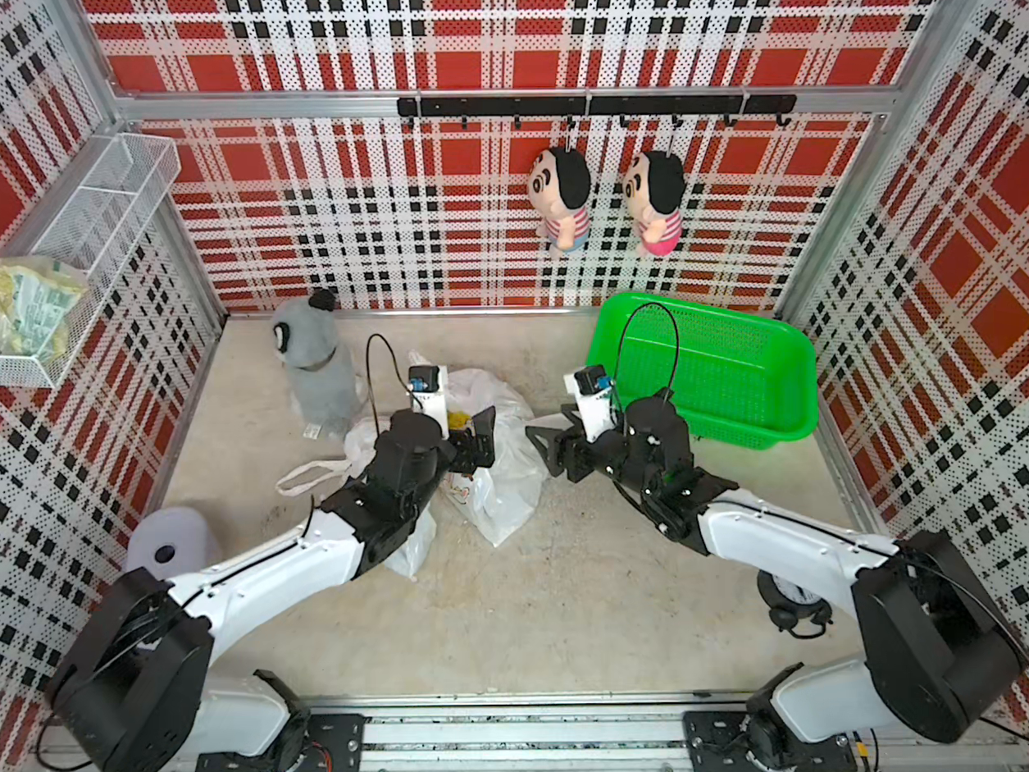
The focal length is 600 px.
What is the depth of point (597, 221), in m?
1.128
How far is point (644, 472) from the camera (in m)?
0.665
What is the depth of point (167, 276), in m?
1.109
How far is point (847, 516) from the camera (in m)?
0.961
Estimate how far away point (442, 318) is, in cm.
126.8
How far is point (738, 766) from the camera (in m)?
0.730
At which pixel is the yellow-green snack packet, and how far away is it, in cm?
(26, 305), 63.8 cm
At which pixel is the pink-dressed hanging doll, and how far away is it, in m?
(654, 186), 0.940 m
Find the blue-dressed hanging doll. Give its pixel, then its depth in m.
(560, 176), 0.928 m
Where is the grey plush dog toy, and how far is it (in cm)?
(322, 382), 100.7 cm
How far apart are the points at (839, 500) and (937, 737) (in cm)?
58.9
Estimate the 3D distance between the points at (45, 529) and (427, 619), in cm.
52.0
